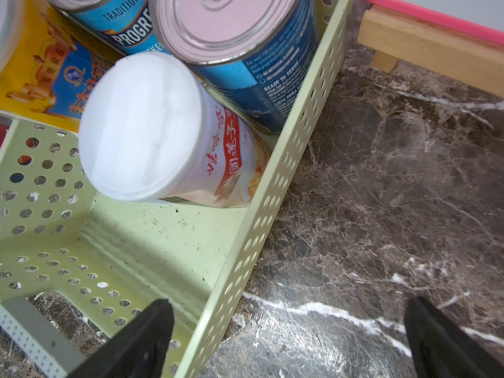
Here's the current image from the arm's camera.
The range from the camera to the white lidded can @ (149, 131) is 10.2cm.
